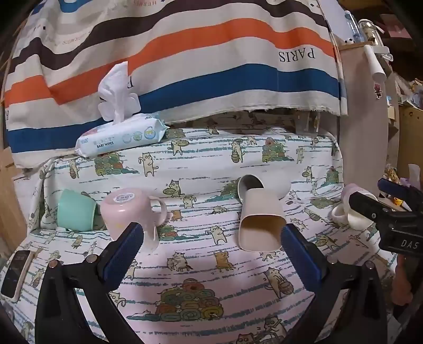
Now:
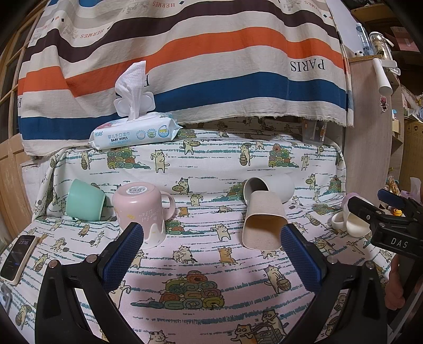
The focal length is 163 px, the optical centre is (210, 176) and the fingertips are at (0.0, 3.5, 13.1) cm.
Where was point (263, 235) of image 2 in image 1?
[261, 235]
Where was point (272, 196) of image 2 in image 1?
[267, 193]
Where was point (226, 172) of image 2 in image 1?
[219, 171]
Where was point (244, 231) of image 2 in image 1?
[240, 232]
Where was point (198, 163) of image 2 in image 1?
[188, 164]
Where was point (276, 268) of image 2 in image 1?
[277, 271]
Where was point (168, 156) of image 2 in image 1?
[156, 159]
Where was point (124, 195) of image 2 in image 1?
[111, 204]
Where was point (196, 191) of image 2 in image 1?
[188, 193]
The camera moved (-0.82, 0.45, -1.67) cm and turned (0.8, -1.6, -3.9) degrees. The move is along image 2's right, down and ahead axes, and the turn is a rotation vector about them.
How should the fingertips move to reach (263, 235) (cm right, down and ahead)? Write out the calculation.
In image 1: (261, 235)
Lens distortion: small
With the camera's turn undone = (261, 235) rotated by (-0.8, 1.6, 3.9) degrees = (262, 242)
Shift in y = 242 − 235 = 7 px, too small to triangulate
Depth ≈ 27.2 cm
Right of the camera ≈ 9.6 cm
Down from the camera ≈ 10.6 cm
From the fingertips = (right, down, depth) − fingertips = (9.6, 10.6, 27.2) − (0.0, 3.5, 13.1) = (9.6, 7.1, 14.1) cm
If I closed now, would that point be between the fingertips? no
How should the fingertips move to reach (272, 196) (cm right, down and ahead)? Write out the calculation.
In image 1: (267, 193)
Lens distortion: small
With the camera's turn undone = (267, 193) rotated by (-0.8, 1.6, 3.9) degrees = (271, 200)
Shift in y = 200 − 196 = 4 px, too small to triangulate
Depth ≈ 28.0 cm
Right of the camera ≈ 11.2 cm
Down from the camera ≈ 3.5 cm
From the fingertips = (right, down, depth) − fingertips = (11.2, 3.5, 28.0) − (0.0, 3.5, 13.1) = (11.2, 0.0, 14.9) cm
If I closed now, would that point be between the fingertips? no
